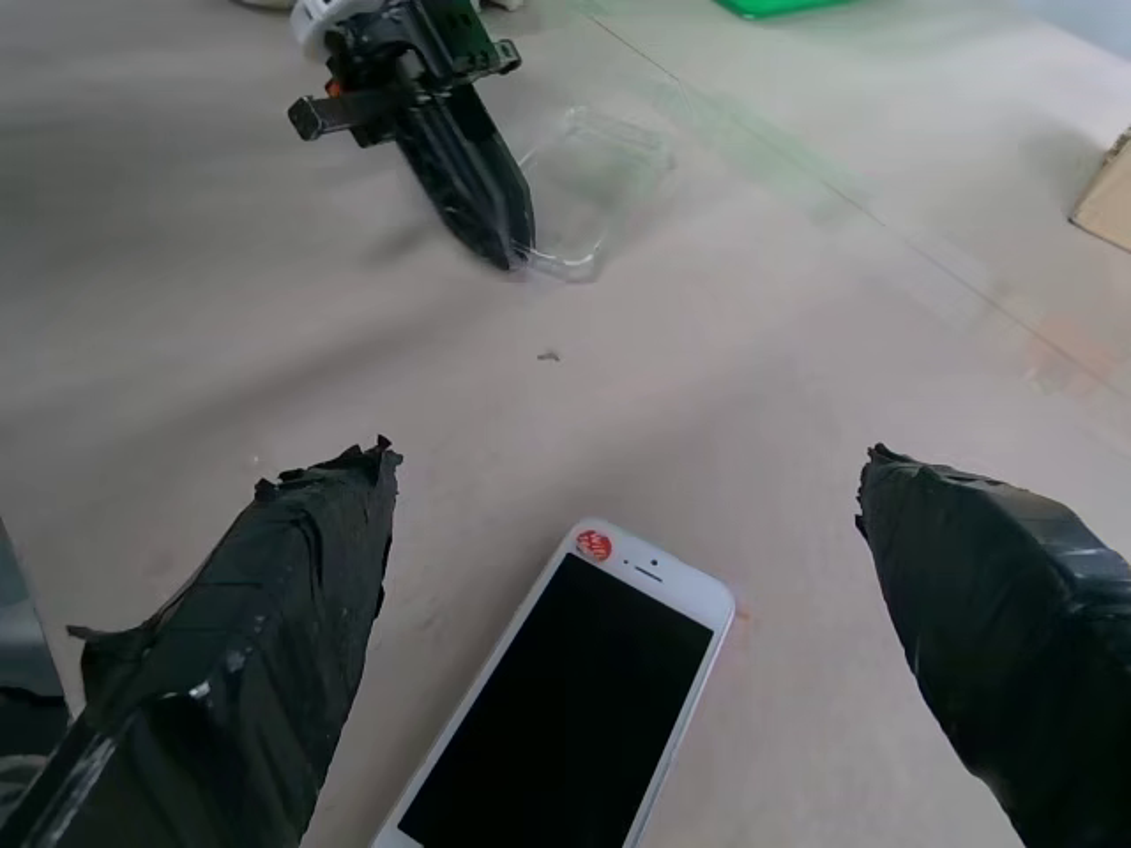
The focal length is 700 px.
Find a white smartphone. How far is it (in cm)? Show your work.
Pixel: (575, 707)
Edge pixels: (480, 673), (660, 786)
Span in the image = sqrt((660 - 480)^2 + (786 - 673)^2) = 213 px
True span ≈ 5.5 cm
Depth = focal length * true span / span in the image = 700 * 5.5 / 213 = 18.1 cm
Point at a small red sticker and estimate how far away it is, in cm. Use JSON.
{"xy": [594, 543], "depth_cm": 21.9}
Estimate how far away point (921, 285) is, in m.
0.328
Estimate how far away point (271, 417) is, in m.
0.229
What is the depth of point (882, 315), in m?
0.309
